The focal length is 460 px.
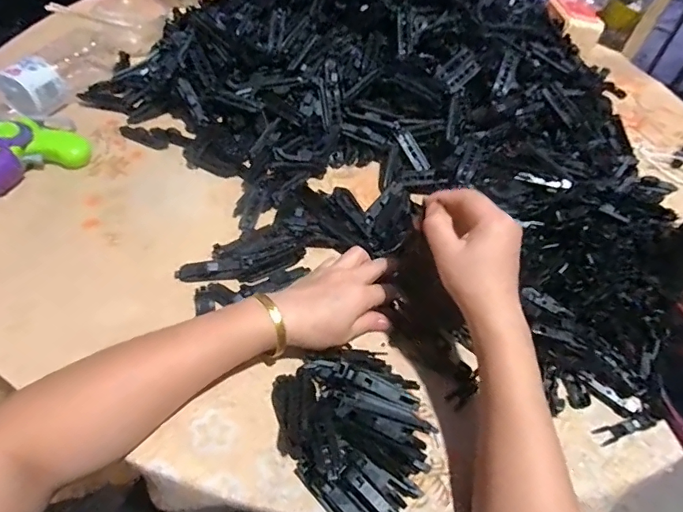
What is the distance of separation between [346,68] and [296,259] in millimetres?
287

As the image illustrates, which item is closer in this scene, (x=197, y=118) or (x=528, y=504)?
(x=528, y=504)

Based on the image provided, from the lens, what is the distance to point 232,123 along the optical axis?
0.586m

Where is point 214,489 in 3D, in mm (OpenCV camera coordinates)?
(-94, 173, 340)

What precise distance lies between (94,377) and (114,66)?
20.91 inches

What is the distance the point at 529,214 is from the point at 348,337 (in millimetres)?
223

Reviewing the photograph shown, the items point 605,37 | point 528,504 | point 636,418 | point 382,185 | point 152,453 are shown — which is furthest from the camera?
point 605,37

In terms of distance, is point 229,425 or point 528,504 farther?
point 229,425

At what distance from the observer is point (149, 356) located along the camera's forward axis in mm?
346

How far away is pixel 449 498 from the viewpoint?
0.351 metres

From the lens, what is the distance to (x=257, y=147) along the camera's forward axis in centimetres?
58.0

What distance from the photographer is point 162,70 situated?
606 millimetres

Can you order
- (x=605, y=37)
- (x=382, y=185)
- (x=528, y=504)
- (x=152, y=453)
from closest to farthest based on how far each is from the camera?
(x=528, y=504) → (x=152, y=453) → (x=382, y=185) → (x=605, y=37)

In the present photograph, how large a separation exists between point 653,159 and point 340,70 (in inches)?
18.40

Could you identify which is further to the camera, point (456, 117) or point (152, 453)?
point (456, 117)

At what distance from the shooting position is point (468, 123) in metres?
0.582

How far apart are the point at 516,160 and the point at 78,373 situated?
46.2 cm

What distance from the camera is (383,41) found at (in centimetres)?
60.5

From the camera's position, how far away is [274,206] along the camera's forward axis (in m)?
0.521

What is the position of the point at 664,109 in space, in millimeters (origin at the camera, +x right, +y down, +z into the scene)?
(540, -245, 773)

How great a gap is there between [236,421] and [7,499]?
153 mm

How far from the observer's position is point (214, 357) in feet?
1.182

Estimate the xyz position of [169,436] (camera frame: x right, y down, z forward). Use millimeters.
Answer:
(-136, 143, 360)
